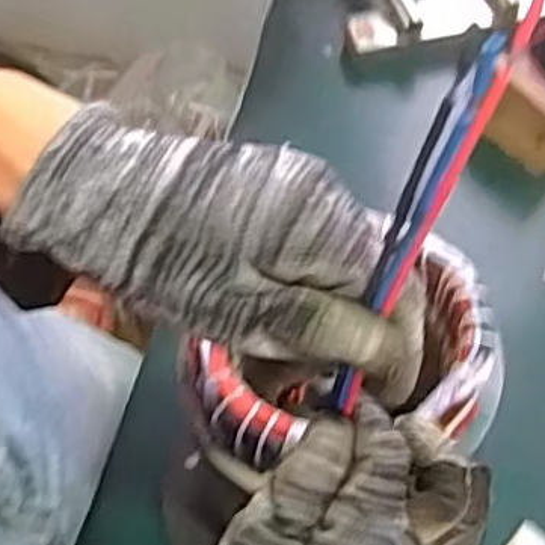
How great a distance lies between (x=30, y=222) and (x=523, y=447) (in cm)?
37.9

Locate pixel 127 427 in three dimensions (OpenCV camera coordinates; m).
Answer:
(-0.094, 0.104, 0.584)

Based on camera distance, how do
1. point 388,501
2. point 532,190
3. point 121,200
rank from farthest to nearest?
point 532,190
point 388,501
point 121,200

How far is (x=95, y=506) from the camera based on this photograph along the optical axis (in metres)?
0.544

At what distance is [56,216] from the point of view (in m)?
0.267

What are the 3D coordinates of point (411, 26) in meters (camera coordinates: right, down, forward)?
(0.117, -0.204, 0.724)

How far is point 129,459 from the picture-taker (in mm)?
568

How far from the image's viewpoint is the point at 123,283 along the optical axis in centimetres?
26.7

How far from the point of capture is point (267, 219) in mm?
254

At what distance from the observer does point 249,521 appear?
306 mm

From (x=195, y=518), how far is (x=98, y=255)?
0.960 feet

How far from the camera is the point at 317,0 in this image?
0.815 m

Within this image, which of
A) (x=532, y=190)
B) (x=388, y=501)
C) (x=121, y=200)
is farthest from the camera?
(x=532, y=190)

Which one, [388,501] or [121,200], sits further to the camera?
[388,501]

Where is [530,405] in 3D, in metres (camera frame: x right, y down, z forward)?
(0.173, 0.089, 0.557)

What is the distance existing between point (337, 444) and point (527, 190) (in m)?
0.414

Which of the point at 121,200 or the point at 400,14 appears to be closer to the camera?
the point at 121,200

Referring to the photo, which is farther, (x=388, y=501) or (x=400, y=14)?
(x=400, y=14)

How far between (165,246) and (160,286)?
0.040ft

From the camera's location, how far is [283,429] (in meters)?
0.367

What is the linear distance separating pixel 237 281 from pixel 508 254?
410 millimetres

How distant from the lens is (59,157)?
26.4 cm

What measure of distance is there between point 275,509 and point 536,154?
0.441m
